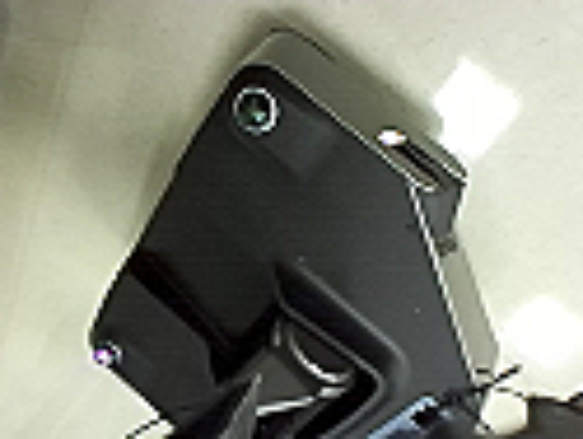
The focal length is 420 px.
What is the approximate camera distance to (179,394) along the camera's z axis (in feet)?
2.415

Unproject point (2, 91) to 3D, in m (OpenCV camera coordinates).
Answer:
(-0.628, -0.281, 0.973)

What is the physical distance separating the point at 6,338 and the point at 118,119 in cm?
90.5

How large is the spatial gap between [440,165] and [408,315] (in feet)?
0.642

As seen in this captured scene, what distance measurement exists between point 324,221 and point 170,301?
0.315 metres

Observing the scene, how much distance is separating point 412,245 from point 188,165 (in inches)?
12.10

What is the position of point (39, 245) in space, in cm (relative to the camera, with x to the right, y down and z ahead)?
(-64.8, 6.7, 114.7)

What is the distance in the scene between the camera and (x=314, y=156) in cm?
50.0

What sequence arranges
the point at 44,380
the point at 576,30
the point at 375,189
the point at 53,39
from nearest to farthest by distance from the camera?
1. the point at 375,189
2. the point at 576,30
3. the point at 53,39
4. the point at 44,380

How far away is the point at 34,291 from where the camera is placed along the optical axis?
4.051ft

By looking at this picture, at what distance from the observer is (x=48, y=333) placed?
129.4 cm

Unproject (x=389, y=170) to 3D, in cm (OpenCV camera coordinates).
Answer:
(11.2, -5.6, 47.2)

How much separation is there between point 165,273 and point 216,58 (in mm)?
399

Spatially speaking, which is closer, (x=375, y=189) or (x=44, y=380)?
(x=375, y=189)

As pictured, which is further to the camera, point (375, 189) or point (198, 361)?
point (198, 361)

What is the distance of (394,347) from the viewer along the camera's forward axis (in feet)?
1.766

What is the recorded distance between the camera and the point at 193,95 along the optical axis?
834mm

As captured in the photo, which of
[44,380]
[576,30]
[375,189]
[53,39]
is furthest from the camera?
[44,380]

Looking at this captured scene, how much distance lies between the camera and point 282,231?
0.558 meters

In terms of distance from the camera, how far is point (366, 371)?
0.555 m

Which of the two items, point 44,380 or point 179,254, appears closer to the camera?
point 179,254

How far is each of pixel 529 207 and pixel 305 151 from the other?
48.5 cm

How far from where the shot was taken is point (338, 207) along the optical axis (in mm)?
513
